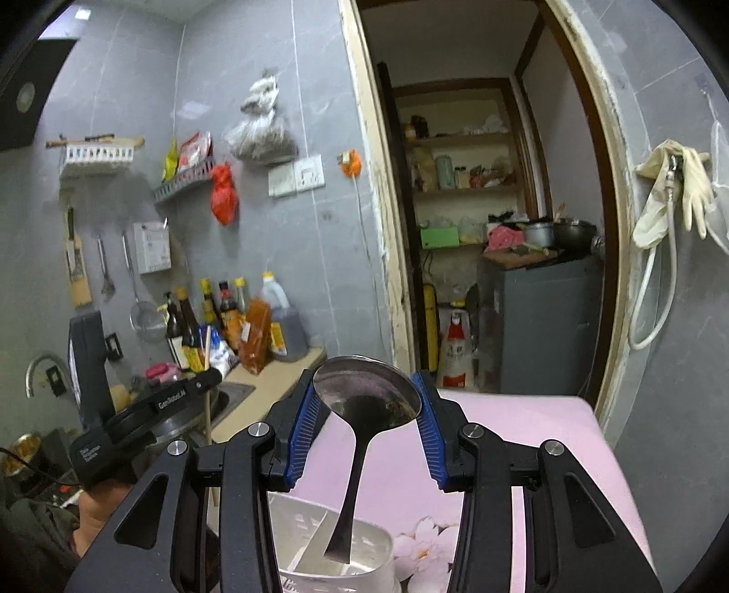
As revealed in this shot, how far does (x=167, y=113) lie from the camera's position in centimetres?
72.2

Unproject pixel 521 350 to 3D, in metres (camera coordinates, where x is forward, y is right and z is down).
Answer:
(1.022, 0.663, 0.190)

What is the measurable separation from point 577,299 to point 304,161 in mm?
1130

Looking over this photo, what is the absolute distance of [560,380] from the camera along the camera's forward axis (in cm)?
101.6

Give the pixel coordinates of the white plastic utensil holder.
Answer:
(364, 560)

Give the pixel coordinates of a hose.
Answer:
[672, 236]

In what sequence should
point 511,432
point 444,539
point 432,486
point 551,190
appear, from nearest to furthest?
point 444,539 < point 432,486 < point 511,432 < point 551,190

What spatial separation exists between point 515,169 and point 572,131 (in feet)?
2.513

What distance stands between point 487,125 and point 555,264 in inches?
48.47

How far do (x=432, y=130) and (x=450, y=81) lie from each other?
42.0cm

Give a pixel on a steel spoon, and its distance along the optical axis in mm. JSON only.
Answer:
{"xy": [364, 397], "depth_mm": 104}

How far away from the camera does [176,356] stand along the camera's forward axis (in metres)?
0.745

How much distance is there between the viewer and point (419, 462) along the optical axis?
0.358m

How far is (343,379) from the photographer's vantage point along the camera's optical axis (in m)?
0.108

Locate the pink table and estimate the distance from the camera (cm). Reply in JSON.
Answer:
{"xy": [544, 417], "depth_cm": 37.5}

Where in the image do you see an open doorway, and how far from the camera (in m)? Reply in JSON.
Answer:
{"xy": [491, 227], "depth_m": 1.666}

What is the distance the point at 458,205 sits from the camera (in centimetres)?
182.2

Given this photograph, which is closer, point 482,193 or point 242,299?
point 242,299

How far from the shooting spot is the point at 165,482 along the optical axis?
0.169 ft

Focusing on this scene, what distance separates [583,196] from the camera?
91.9 cm

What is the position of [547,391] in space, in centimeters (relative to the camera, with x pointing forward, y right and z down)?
(104.5, 85.7, 39.8)

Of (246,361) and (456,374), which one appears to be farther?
(456,374)
